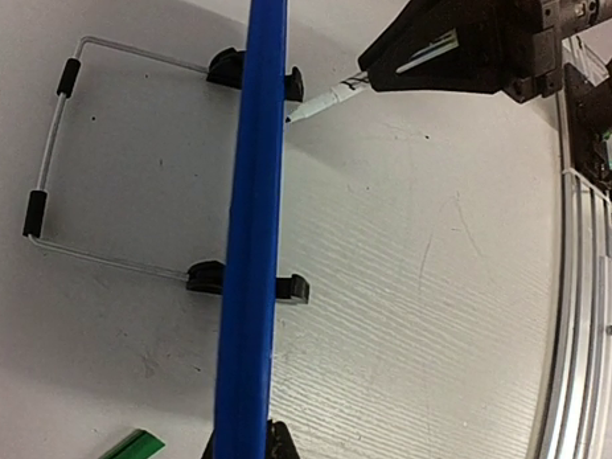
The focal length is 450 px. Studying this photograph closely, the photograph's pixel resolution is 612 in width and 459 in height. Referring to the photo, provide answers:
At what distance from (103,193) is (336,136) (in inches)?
7.12

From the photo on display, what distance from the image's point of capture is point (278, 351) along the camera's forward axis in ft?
0.890

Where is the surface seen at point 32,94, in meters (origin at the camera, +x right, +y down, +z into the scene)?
(-0.186, -0.092, 0.258)

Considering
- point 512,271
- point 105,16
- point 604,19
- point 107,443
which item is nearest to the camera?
point 107,443

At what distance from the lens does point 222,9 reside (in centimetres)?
34.9

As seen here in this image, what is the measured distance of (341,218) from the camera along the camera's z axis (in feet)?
1.058

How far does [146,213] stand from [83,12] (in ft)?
0.591

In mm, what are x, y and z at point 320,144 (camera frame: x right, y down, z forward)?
(11, -64, 338)

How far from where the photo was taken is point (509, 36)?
0.709 ft

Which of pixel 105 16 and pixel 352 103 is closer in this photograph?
pixel 105 16

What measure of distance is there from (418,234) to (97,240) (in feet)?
0.767

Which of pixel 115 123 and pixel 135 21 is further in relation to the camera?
pixel 135 21

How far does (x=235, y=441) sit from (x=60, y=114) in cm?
28.2

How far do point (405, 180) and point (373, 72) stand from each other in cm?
13.8

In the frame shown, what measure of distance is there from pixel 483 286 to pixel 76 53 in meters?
0.370

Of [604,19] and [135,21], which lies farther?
[135,21]

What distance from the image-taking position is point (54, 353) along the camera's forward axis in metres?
0.217

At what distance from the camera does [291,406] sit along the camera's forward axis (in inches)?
10.32

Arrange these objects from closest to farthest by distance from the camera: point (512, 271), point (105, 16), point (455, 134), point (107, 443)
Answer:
point (107, 443) → point (105, 16) → point (512, 271) → point (455, 134)

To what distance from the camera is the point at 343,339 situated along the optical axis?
0.292m

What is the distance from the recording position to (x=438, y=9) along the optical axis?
218mm

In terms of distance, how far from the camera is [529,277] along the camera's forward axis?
1.265ft

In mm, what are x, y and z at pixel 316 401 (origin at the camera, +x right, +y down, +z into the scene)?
(8, 108, 270)
